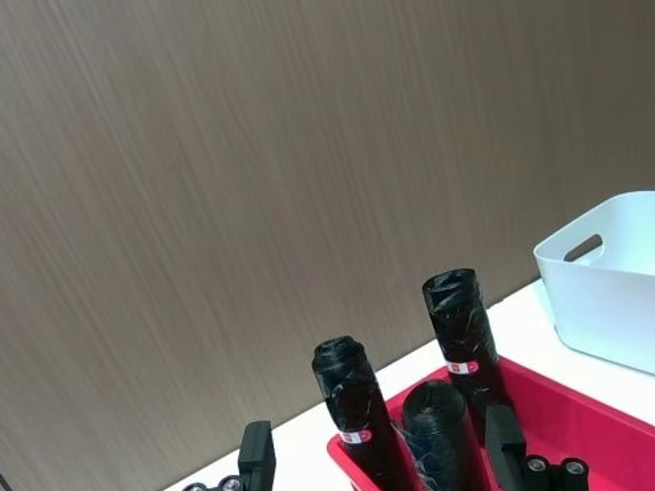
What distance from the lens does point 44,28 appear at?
18.02 inches

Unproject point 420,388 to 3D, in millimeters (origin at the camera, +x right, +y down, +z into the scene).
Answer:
(54, 83, 299)

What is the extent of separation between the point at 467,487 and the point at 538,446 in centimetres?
19.0

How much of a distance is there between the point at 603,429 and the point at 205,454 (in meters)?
0.408

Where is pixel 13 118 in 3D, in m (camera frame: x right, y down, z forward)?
(-0.266, -0.108, 0.460)

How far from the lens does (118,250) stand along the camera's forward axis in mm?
509

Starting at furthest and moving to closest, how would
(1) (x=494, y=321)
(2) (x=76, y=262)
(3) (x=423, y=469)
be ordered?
1. (1) (x=494, y=321)
2. (2) (x=76, y=262)
3. (3) (x=423, y=469)

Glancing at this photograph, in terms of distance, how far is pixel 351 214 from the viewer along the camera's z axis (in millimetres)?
598

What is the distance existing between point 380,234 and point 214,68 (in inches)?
10.03

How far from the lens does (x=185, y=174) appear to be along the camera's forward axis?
52.1cm

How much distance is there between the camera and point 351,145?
1.916ft

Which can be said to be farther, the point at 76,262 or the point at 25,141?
the point at 76,262

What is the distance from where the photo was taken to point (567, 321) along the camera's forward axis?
53.5cm

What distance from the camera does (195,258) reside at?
1.765 ft

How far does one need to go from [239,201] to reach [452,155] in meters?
0.268

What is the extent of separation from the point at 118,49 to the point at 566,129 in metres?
0.562

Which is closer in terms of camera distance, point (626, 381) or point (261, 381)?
point (626, 381)

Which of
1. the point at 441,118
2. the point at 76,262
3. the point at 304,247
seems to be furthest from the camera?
the point at 441,118

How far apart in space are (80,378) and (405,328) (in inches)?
14.45

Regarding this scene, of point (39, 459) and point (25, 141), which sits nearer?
point (25, 141)

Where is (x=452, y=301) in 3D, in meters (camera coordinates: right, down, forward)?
(0.100, 0.045, 0.413)

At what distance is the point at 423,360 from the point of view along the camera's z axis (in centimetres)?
64.2

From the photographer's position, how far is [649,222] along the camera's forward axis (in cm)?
60.5
